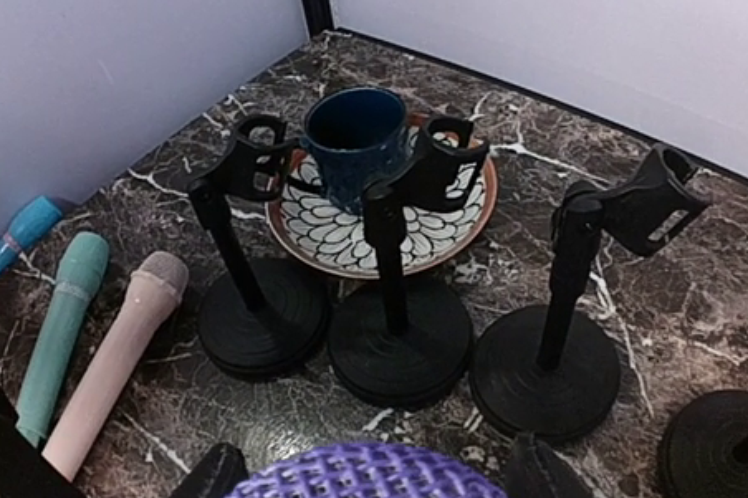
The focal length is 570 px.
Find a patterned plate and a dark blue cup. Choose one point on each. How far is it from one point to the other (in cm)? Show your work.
Patterned plate: at (313, 230), depth: about 50.5 cm
Dark blue cup: at (356, 128), depth: about 52.7 cm
Offset in the image plane: about 10.1 cm
Depth offset = 52.7 - 50.5 = 2.2 cm
Straight-line distance = sqrt(offset in the image plane^2 + depth offset^2) = sqrt(10.1^2 + 2.2^2) = 10.3 cm
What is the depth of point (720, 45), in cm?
46.0
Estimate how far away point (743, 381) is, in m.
0.35
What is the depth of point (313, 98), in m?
0.67
